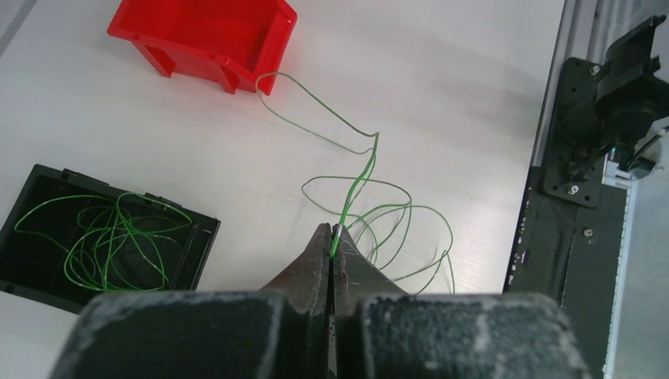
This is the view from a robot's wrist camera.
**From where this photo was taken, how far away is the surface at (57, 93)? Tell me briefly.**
The distance between the lens and the surface at (57, 93) is 0.439 meters.

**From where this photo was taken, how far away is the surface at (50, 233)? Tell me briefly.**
The distance between the lens and the surface at (50, 233) is 0.351 meters.

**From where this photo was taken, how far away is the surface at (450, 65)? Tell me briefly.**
The distance between the lens and the surface at (450, 65) is 0.459 meters.

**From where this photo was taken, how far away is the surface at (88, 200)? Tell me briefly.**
The distance between the lens and the surface at (88, 200) is 0.381 meters.

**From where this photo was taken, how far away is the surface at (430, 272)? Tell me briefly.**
The distance between the lens and the surface at (430, 272) is 0.397 meters.

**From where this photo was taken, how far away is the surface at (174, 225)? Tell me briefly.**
The distance between the lens and the surface at (174, 225) is 0.369 meters.

